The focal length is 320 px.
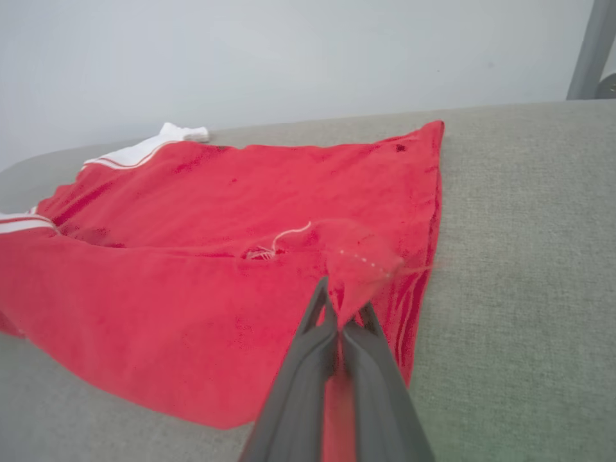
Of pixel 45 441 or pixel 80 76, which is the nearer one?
pixel 45 441

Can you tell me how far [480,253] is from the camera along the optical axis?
0.621ft

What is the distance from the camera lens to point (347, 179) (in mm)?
253

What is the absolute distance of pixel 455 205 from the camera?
0.22 meters

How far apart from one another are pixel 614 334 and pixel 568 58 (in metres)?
0.38

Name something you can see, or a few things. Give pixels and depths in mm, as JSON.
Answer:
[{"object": "metal post", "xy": [596, 45], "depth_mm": 333}]

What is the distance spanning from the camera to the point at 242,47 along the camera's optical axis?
465 millimetres

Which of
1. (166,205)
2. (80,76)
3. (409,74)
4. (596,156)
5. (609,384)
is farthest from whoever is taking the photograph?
(80,76)

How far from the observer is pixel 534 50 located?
0.36m

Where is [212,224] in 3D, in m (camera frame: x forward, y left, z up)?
(0.267, 0.077, 0.005)

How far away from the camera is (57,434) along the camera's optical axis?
214mm

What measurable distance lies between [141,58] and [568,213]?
61.2cm

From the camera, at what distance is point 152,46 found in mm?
502

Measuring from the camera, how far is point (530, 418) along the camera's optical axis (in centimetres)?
13.5

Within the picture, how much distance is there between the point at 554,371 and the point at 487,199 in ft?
0.38

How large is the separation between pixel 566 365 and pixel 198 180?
314 mm

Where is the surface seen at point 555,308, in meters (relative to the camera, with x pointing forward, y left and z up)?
(0.156, -0.131, -0.042)
